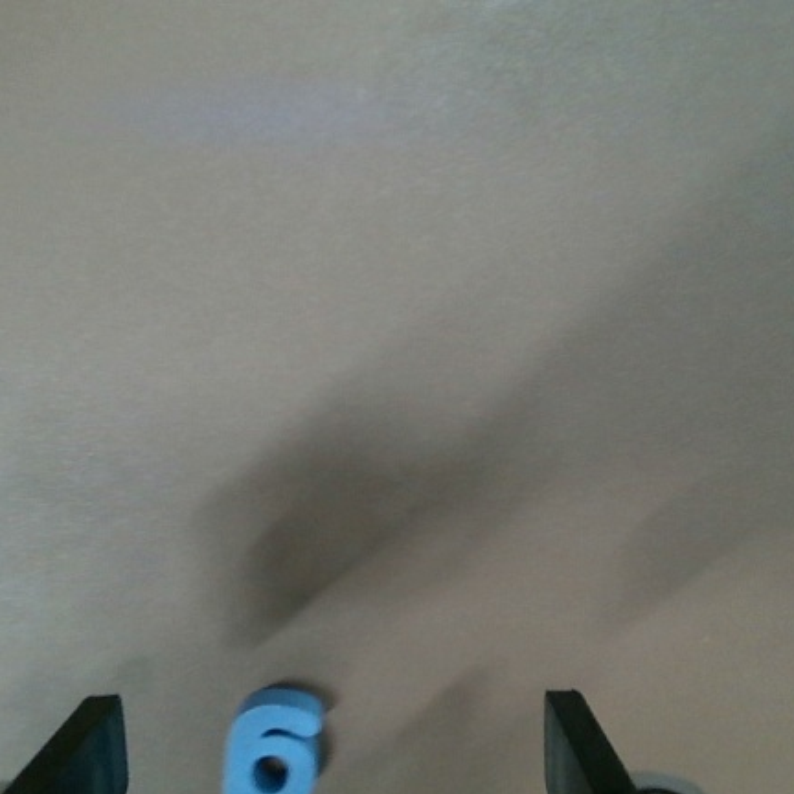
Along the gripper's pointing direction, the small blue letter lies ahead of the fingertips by 1.8 cm.
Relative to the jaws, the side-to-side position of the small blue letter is 1.7 cm to the left.
